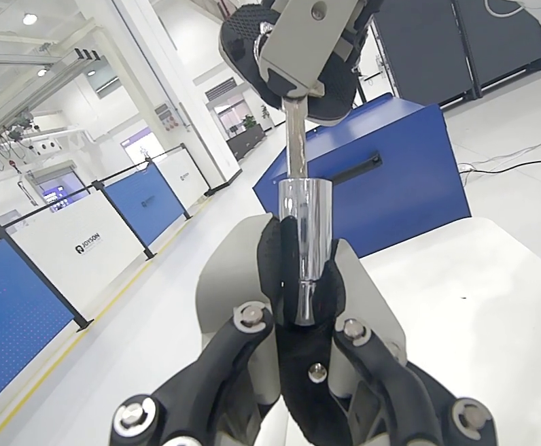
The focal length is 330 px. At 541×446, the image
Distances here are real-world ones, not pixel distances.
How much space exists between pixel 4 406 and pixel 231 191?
13.526ft

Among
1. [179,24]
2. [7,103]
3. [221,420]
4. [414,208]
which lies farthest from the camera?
[179,24]

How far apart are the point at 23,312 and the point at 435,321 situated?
131.78 inches

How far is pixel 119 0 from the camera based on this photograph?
4.789 metres

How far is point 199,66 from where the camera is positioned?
6944 mm

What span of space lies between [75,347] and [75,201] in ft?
5.469

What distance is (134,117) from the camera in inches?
243.52

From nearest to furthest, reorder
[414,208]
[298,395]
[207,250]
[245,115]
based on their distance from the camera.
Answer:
[298,395]
[414,208]
[207,250]
[245,115]

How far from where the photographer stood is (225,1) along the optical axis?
7.122 metres

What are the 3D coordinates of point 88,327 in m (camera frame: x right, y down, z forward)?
(-1.751, 1.000, 3.195)

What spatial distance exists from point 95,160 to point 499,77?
6.327m

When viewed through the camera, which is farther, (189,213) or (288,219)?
(189,213)

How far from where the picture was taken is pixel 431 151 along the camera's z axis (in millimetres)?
616

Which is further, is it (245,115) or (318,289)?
(245,115)

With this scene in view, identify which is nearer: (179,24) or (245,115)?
(179,24)

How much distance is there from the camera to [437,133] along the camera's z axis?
60.4cm

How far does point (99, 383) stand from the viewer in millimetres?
2052

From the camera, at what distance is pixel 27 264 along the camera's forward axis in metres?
2.991

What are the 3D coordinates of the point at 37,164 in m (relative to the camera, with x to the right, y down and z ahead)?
(-3.697, -0.920, 5.505)

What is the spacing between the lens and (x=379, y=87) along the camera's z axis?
478.1 cm

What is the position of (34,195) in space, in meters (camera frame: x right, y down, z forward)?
(-3.639, -0.421, 5.316)

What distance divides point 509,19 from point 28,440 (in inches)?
213.90

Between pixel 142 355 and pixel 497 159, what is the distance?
8.895ft
